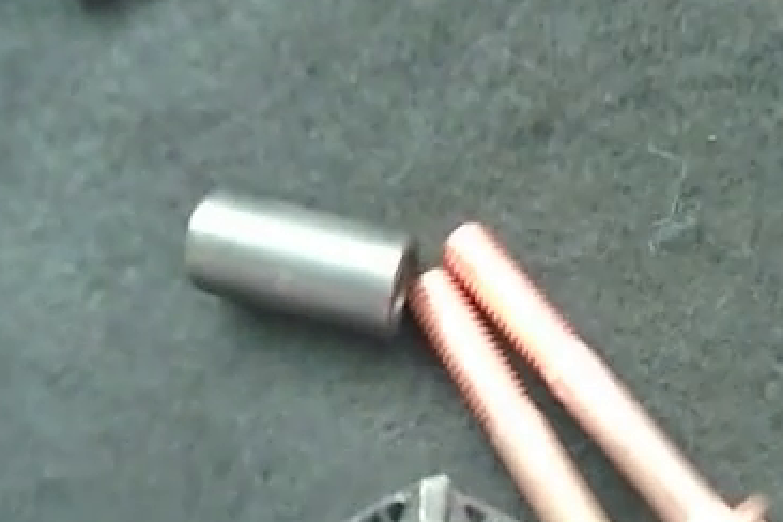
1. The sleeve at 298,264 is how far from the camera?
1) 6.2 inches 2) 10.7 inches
1)
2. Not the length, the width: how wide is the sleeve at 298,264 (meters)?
0.018 meters.
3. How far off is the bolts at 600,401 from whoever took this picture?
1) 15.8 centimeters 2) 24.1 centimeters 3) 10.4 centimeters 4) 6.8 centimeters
1)
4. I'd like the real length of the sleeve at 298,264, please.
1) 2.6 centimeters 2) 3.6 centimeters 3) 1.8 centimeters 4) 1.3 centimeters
2)
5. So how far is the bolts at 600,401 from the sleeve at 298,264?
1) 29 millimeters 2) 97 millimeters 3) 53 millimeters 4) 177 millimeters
3)
